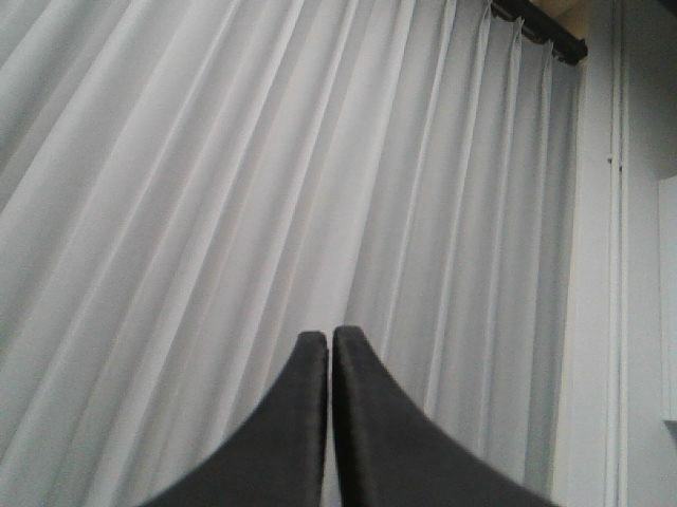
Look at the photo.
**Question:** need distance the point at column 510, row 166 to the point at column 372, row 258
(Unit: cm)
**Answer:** 64.9 centimeters.

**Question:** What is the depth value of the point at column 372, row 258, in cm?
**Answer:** 116.3 centimeters.

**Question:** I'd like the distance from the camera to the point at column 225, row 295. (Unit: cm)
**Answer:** 96.5 centimeters.

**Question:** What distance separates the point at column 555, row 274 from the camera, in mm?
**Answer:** 1588 millimeters.

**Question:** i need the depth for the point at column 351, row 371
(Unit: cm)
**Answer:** 9.6 centimeters.

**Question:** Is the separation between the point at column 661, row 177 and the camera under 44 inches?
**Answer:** No.

